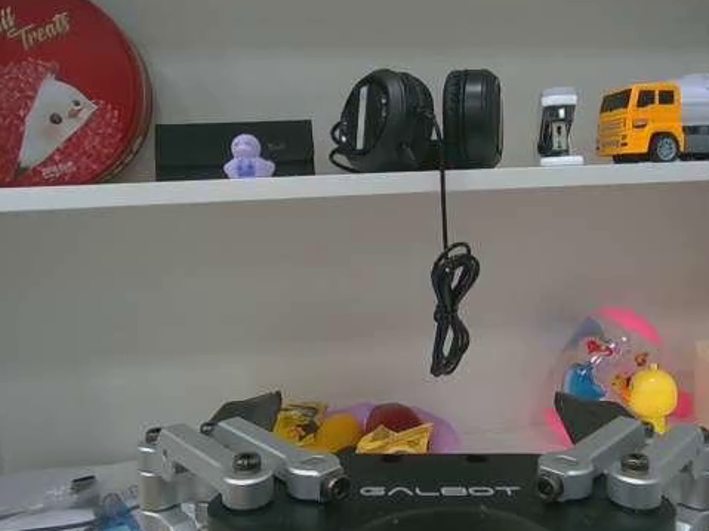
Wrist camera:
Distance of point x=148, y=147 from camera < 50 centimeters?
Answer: No
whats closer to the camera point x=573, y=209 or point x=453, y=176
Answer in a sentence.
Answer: The nearer one is point x=453, y=176.
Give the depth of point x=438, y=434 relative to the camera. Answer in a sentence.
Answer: Its depth is about 66.2 centimeters.
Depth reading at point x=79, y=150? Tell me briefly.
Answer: Somewhere near 62.3 centimeters.
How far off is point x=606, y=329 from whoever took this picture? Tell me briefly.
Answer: Roughly 69.5 centimeters.
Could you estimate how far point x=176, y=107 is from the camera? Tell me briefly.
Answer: Estimated at 70.5 centimeters.
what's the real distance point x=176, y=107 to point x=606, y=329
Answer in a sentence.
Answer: That's roughly 58.6 centimeters.
